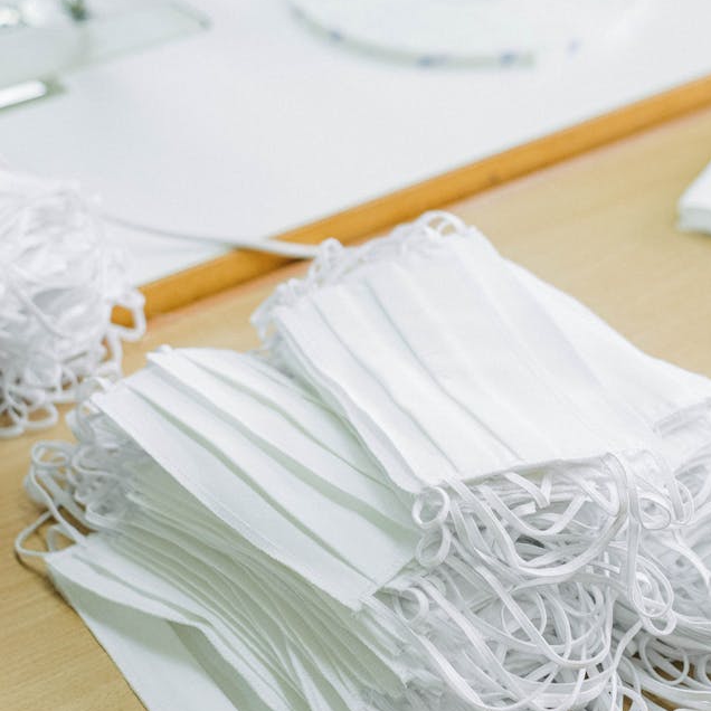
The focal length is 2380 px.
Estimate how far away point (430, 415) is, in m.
0.934
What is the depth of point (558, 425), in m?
0.932
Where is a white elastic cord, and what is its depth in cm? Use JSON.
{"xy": [223, 239], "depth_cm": 112.8}
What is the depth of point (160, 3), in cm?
133.2
